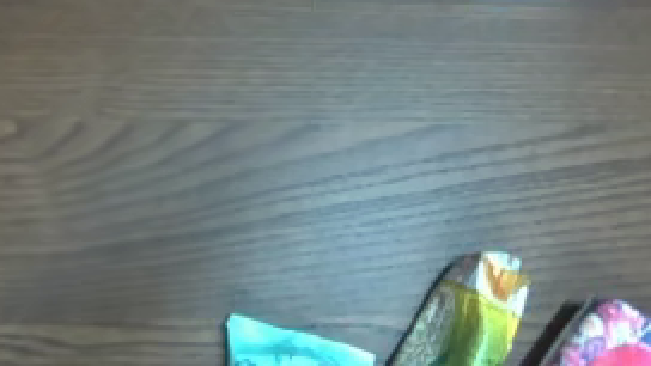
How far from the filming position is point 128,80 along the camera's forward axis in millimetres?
486

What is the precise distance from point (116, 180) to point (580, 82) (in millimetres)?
308

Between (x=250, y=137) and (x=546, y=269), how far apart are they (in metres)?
0.20

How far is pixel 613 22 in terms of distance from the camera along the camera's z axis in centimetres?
52.7

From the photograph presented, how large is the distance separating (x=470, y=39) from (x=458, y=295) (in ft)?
0.58

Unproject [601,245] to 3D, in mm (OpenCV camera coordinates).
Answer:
(176, 39, 500)

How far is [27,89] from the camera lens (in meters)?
0.48

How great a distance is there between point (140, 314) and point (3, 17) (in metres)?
0.21

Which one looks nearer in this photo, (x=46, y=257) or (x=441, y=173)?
(x=46, y=257)

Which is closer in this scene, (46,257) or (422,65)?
(46,257)

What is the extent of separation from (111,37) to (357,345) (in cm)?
24.7

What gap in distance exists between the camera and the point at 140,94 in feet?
1.59

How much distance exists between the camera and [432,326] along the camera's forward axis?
45.5 centimetres

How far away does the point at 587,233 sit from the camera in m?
0.50

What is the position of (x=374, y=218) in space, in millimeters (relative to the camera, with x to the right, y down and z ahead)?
(30, 22, 488)

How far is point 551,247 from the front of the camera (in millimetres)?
496

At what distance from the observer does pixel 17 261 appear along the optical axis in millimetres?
461

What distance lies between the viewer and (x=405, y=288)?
482 mm

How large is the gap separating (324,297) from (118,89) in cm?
18.2

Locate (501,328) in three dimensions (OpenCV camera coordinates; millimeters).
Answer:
(95, 79, 427)
